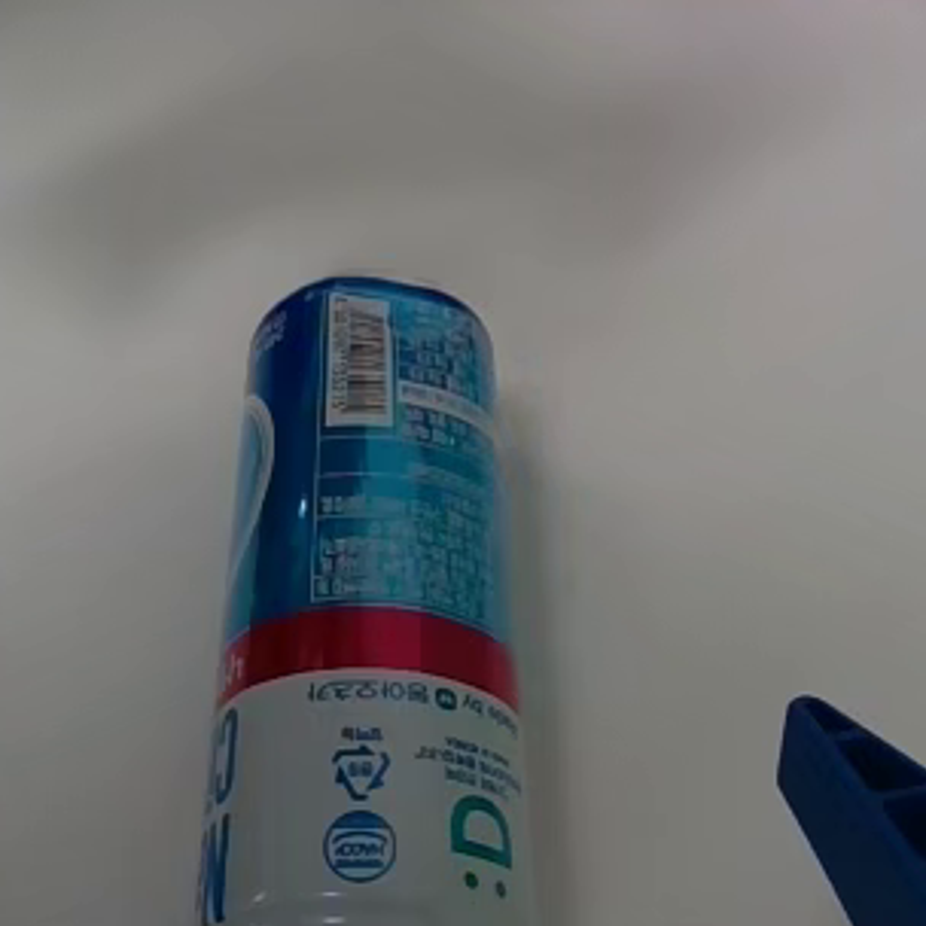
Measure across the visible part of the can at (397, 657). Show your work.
True size ≈ 4.9 cm
Endpoints: (223, 657), (513, 657)
Size in pixels = 513 - 223 = 290 px
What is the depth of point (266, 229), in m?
0.326
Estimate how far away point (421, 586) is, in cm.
19.8
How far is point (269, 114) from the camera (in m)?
0.359
